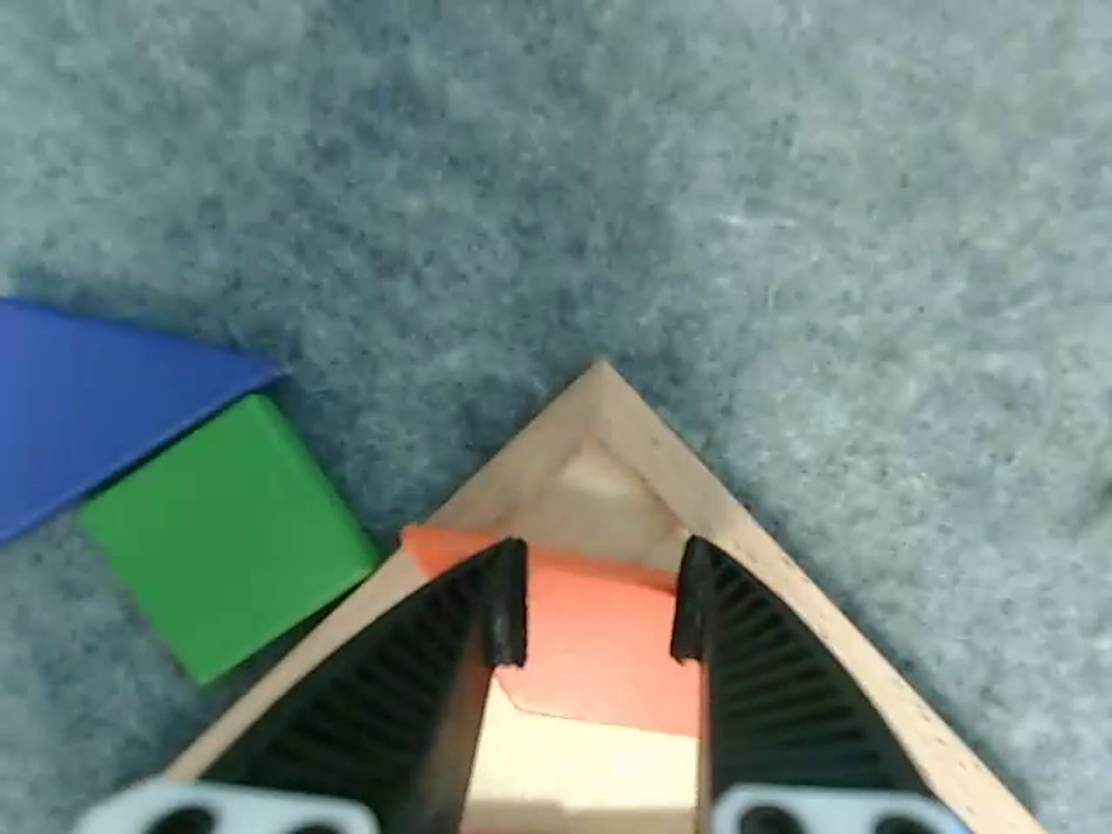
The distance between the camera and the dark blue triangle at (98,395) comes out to 13 cm.
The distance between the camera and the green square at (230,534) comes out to 13 cm.
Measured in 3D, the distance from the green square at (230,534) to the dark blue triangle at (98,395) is 3 cm.
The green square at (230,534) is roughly 4 cm across.
